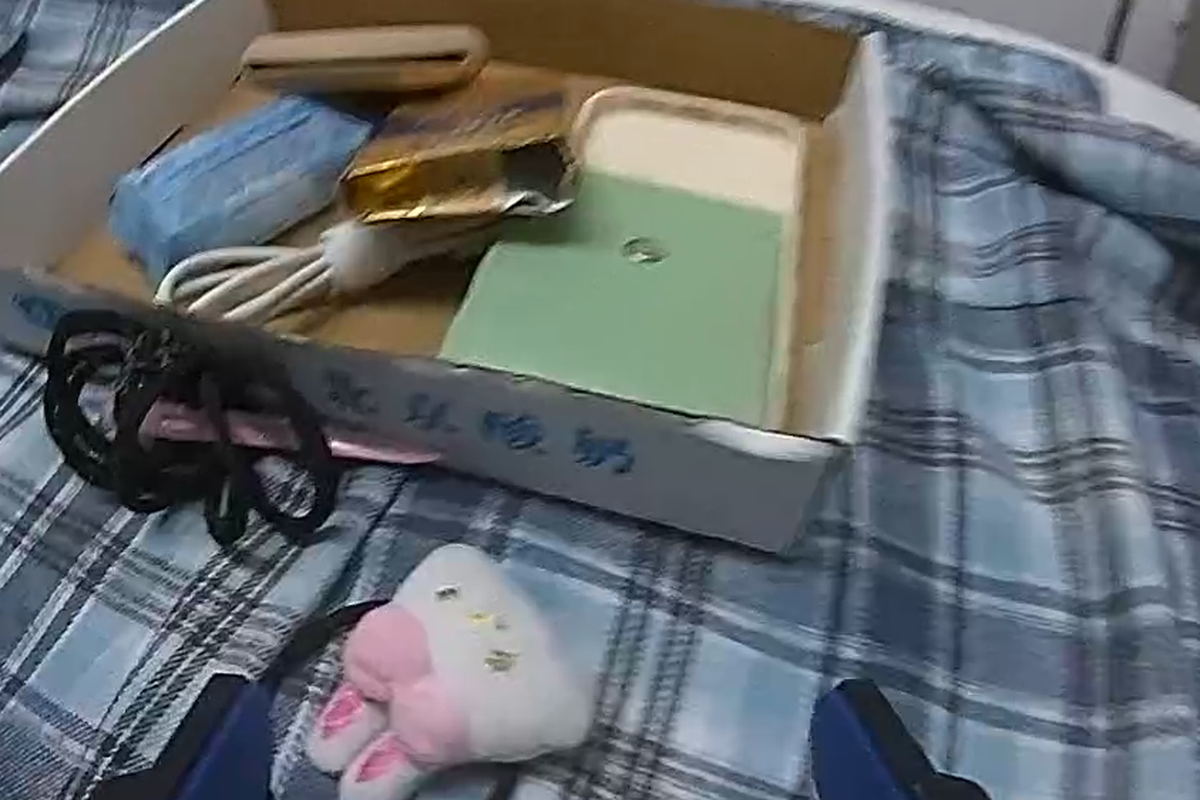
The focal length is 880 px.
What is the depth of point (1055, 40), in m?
1.049
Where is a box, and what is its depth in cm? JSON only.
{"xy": [644, 447], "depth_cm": 16.5}
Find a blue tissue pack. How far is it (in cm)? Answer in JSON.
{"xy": [239, 184], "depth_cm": 22.8}
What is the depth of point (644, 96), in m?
0.280
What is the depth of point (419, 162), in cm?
19.7
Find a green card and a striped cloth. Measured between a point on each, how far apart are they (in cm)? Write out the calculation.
Green card: at (644, 292), depth ≈ 20.3 cm
Striped cloth: at (1165, 550), depth ≈ 17.3 cm
Gap in the image plane ≈ 14.3 cm
Depth gap = 20.3 − 17.3 = 3.0 cm
Straight-line distance = √(gap in the image plane² + depth gap²) = √(14.3² + 3.0²) = 14.6 cm
